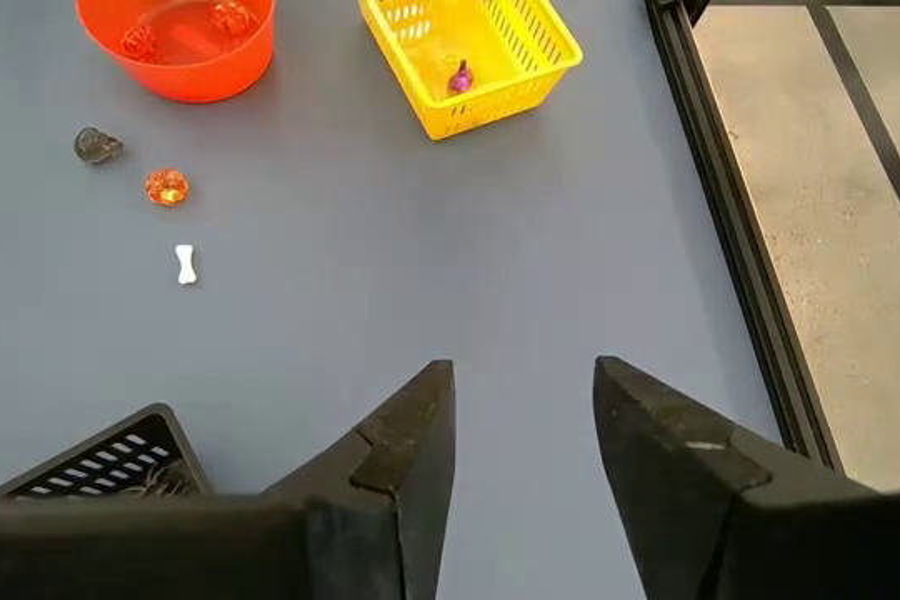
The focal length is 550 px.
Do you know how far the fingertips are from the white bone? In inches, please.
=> 11.3
